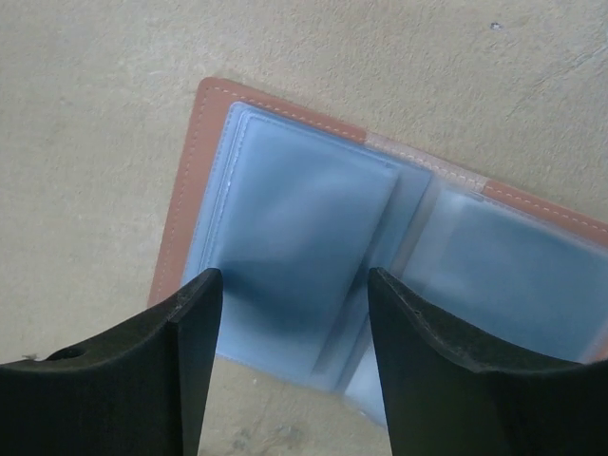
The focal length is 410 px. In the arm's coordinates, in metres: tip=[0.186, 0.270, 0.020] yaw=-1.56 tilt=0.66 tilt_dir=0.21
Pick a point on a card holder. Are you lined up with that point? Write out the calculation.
Card holder: pixel (297, 209)
Spot straight below the gripper: (296, 273)
Offset right in the image ≈ 0.000 m
Offset up in the image ≈ 0.025 m
Image right, in the arm's axes = (cos(yaw), sin(yaw)) = (cos(-1.56), sin(-1.56)) = (0.011, -1.000)
Image up, in the arm's axes = (-sin(yaw), cos(yaw)) = (1.000, 0.011)
Move = offset right × image right + offset up × image up = 0.000 × (0.011, -1.000) + 0.025 × (1.000, 0.011) = (0.025, 0.000) m
New position = tip + move = (0.186, 0.270) + (0.025, 0.000) = (0.211, 0.270) m
Length of the move = √(0.025² + 0.000²) = 0.025 m
Lined up (within 0.02 m)? 0.025 ≥ 0.02, so no
